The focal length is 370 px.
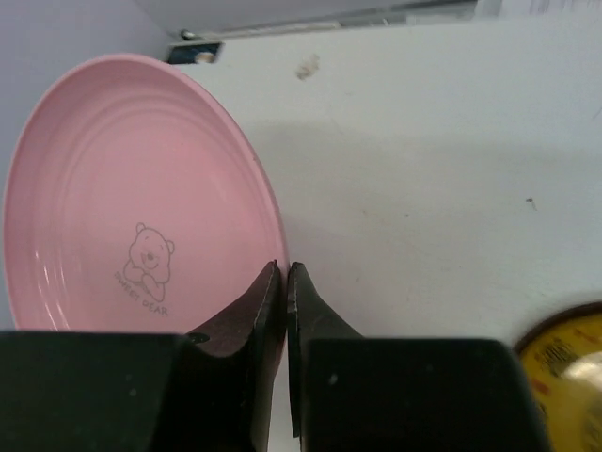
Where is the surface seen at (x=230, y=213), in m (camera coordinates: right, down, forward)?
(-0.032, -0.008, 0.169)

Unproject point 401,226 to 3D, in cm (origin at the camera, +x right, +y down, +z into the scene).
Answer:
(8.1, -0.4, 30.0)

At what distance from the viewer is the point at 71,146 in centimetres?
20.5

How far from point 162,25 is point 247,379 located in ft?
2.103

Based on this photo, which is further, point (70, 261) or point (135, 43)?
point (135, 43)

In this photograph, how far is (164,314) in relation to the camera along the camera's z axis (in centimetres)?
19.8

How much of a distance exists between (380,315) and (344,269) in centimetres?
4.8

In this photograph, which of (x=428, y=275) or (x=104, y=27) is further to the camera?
(x=104, y=27)

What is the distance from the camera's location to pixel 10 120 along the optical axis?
43.9 cm

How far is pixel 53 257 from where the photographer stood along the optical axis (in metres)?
0.225

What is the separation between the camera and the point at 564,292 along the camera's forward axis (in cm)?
23.7

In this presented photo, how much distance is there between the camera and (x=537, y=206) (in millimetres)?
260

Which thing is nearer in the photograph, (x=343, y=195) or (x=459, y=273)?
(x=459, y=273)

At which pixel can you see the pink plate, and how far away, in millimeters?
(133, 198), 197 millimeters

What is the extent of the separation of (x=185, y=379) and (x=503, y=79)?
0.349 meters

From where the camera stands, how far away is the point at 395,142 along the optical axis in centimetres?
32.6

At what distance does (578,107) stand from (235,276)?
0.278 m

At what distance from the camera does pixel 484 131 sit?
0.294 meters
